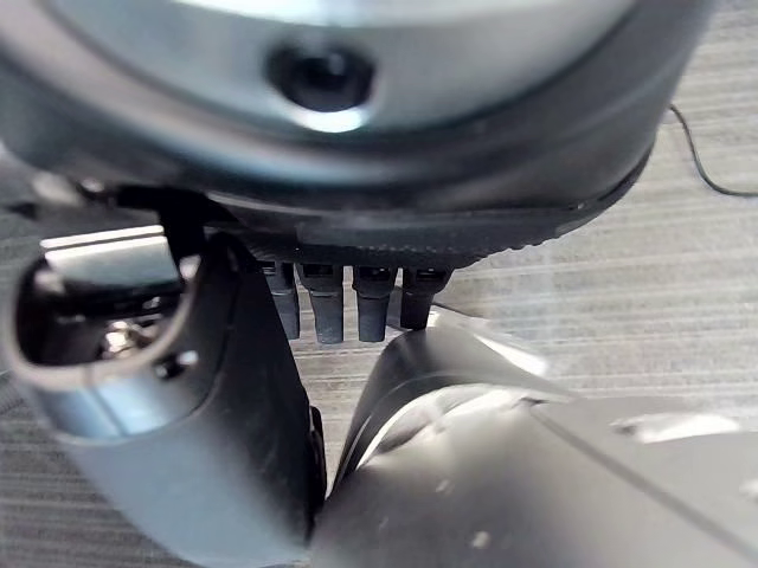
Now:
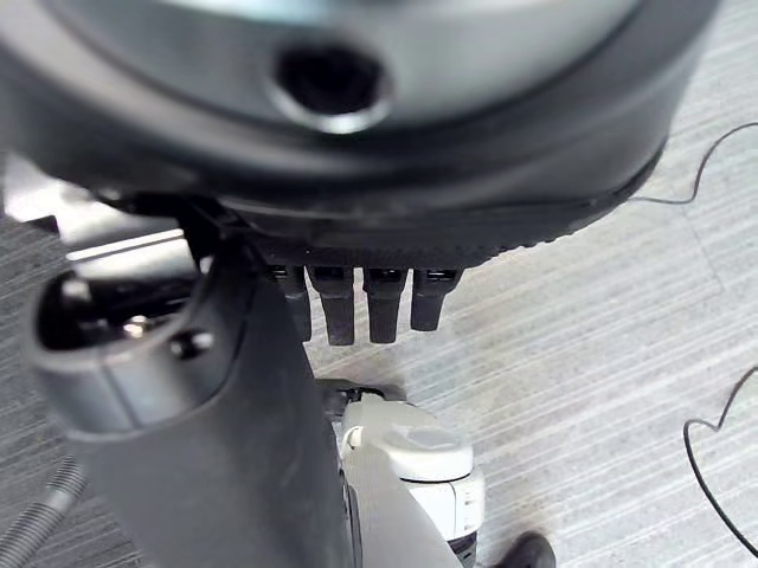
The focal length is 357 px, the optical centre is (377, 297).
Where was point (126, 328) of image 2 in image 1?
moved
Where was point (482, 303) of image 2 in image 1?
[591, 262]
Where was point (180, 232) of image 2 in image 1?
moved
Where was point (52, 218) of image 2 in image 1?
moved
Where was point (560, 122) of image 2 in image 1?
moved
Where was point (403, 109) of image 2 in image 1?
moved
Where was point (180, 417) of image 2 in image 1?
moved
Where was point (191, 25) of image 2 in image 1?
moved
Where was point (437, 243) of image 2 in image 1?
on the gripper
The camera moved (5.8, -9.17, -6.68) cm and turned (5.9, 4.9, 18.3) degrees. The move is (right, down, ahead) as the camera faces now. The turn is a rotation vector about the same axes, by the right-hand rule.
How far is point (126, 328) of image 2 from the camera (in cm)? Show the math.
Same point in image 1: it moved, so can't triangulate
Depth by eye ≈ 5.8 cm
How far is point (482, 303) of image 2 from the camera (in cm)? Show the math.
Same point in image 1: (591, 262)
Lens distortion: small
Without the rotation = (591, 262) rotated by (-5.9, -4.9, -18.3) degrees = (535, 242)
Disparity in y = 242 - 303 = -61 px
Pixels from centre = 242 - 297 = -55 px
Depth = (focal length · move down - pixels from centre · move ahead) / disparity = (357 · (-9.17) - (-55) · (-6.68)) / (-61) = (-3273.69 - 367.4) / (-61) = -3641.09 / (-61) = 59.7 cm
